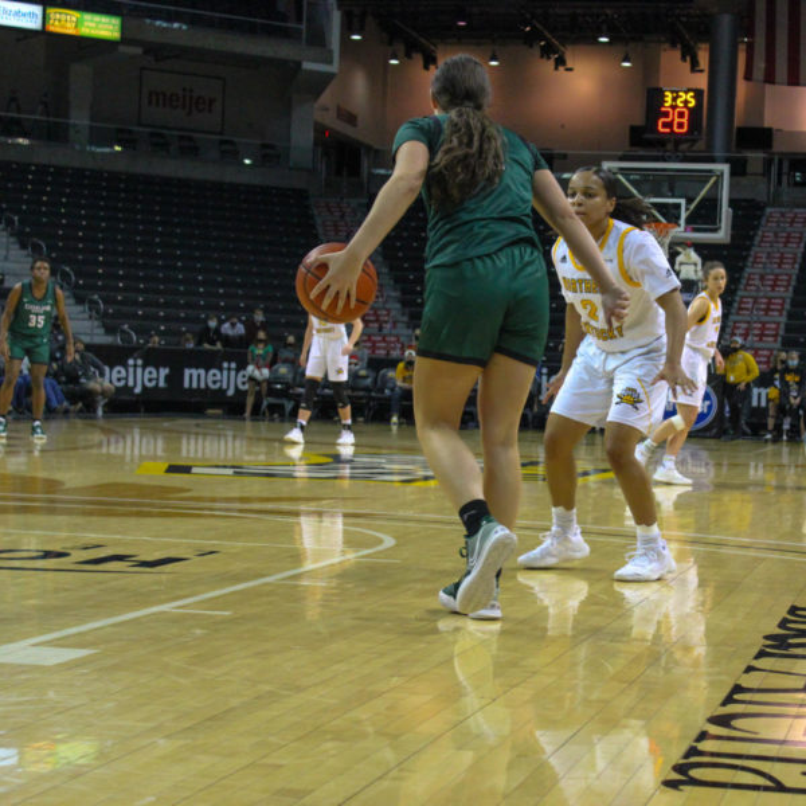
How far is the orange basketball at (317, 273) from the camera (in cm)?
447.5
